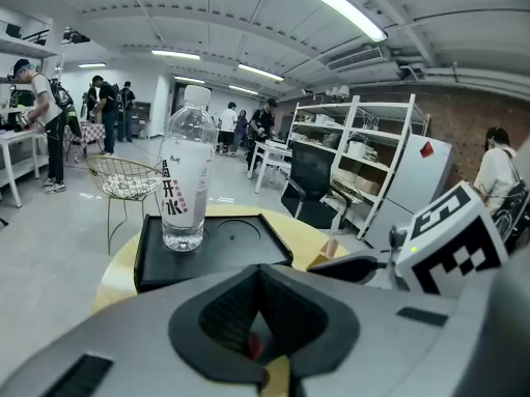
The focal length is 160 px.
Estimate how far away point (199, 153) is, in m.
0.166
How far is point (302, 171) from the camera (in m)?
1.407
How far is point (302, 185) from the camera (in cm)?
142.8
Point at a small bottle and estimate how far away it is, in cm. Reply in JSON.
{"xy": [192, 133], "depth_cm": 15.9}
